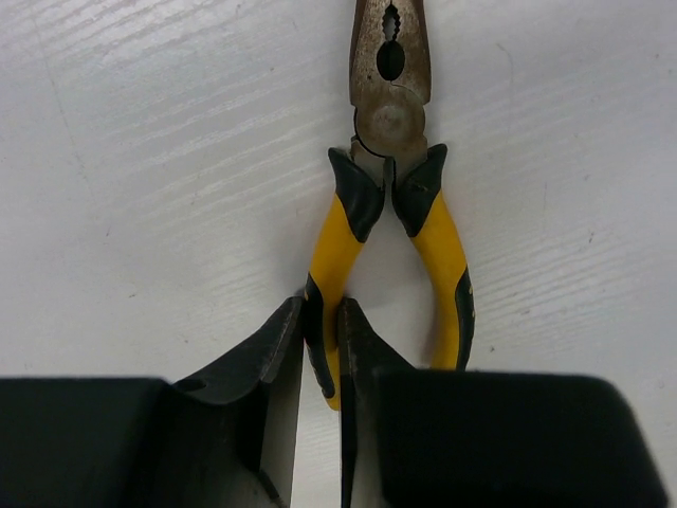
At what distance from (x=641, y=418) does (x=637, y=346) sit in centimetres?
4.3

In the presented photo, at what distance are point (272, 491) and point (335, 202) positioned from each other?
7.5cm

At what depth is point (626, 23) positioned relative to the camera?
10.8 cm

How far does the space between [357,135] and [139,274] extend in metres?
0.089

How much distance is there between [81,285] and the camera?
0.476 feet

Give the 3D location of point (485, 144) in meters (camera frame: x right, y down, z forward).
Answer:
(0.045, -0.035, 0.122)

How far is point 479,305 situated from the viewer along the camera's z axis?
0.149 m

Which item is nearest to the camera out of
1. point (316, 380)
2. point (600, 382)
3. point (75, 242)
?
point (600, 382)

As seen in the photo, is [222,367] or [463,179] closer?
[222,367]

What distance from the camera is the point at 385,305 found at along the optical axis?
0.149m

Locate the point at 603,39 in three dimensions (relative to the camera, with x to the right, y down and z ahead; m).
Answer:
(0.072, -0.059, 0.109)

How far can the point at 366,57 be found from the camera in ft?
0.333

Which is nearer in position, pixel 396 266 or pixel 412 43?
pixel 412 43

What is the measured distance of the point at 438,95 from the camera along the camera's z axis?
116 mm

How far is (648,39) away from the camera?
109mm

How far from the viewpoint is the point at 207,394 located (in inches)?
2.55

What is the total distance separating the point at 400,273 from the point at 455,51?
7.0 cm
